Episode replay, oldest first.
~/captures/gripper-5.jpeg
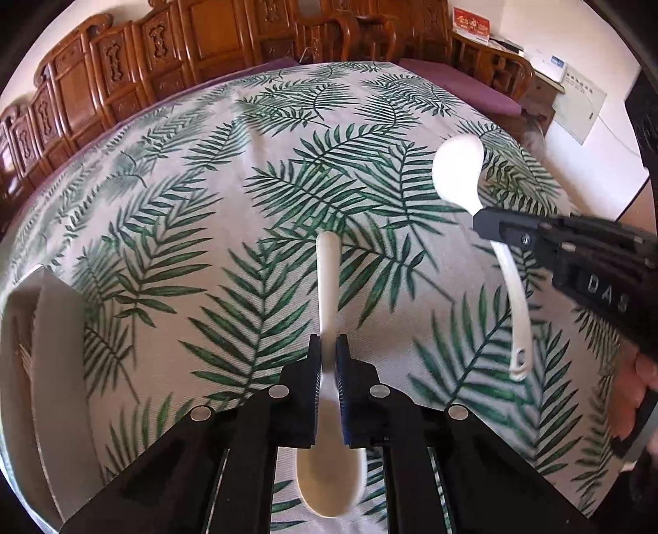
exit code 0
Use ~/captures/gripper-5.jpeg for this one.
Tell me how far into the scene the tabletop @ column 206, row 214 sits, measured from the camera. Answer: 17.6 cm
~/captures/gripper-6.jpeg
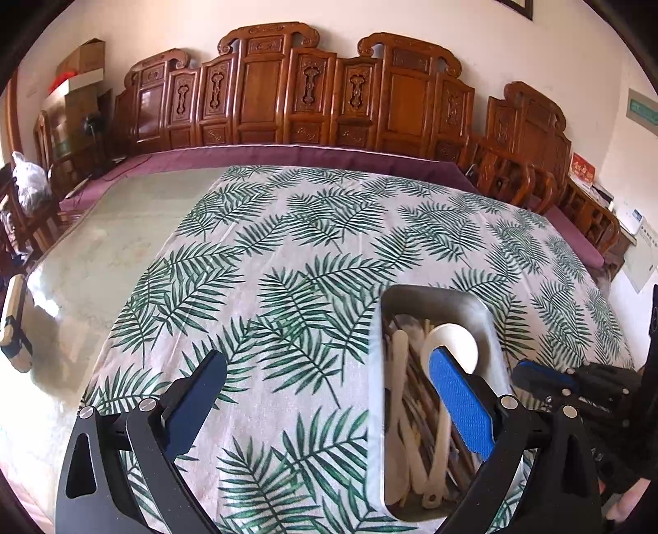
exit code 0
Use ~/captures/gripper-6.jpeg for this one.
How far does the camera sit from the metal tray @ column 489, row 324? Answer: 21.8 cm
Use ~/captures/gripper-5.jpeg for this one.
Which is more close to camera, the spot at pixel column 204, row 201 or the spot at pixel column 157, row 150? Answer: The spot at pixel column 204, row 201
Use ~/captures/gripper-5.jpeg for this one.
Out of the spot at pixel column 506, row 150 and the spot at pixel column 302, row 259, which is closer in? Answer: The spot at pixel column 302, row 259
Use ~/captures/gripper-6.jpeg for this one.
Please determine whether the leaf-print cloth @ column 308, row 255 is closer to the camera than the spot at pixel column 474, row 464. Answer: No
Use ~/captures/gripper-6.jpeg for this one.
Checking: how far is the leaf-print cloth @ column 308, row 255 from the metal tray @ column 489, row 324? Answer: 24.3 cm
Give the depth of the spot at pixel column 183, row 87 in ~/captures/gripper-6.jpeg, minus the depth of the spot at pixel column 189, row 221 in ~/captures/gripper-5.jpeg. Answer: 72.8 cm
